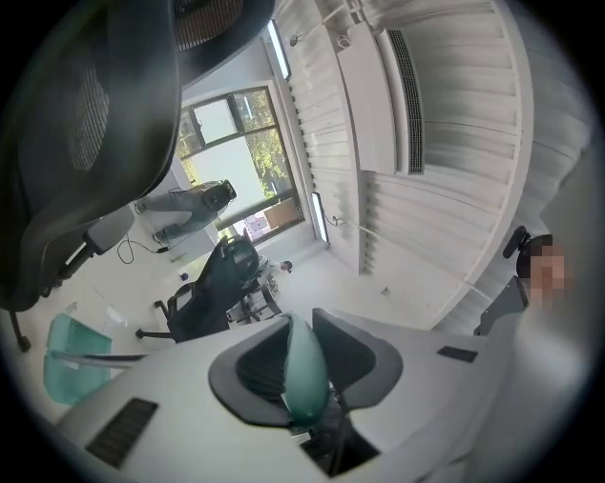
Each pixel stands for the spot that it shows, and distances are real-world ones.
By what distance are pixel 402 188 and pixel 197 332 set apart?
3210 mm

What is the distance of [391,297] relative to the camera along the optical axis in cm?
360.5

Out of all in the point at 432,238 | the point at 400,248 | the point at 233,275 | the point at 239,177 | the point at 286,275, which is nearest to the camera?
the point at 233,275

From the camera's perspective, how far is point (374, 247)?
355.3cm

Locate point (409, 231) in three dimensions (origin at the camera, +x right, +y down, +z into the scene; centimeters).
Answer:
(204.8, -17.6, 237.9)

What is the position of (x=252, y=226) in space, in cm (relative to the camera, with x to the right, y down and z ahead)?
(-174.5, -53.0, 486.1)

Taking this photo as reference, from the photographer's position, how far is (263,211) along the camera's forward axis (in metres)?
4.827

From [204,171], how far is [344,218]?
168.60 inches

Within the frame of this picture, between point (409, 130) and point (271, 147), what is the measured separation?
3989 millimetres

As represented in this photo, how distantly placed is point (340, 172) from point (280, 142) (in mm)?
2373

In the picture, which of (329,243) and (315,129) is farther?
(329,243)

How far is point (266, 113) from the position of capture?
343.1 centimetres

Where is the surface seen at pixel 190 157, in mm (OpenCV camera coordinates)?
(-3094, -2300, 3044)

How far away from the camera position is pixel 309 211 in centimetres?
526.6

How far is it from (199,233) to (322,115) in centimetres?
360.3

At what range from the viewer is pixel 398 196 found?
7.389ft

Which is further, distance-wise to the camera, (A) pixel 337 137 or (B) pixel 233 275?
(A) pixel 337 137

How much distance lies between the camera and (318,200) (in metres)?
3.607

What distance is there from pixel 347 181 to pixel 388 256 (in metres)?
2.088

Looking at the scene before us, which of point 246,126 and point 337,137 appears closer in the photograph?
point 337,137

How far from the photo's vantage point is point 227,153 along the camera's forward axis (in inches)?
138.42

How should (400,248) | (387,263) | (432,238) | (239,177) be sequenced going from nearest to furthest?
1. (432,238)
2. (400,248)
3. (387,263)
4. (239,177)

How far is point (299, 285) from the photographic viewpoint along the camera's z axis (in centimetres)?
467.7
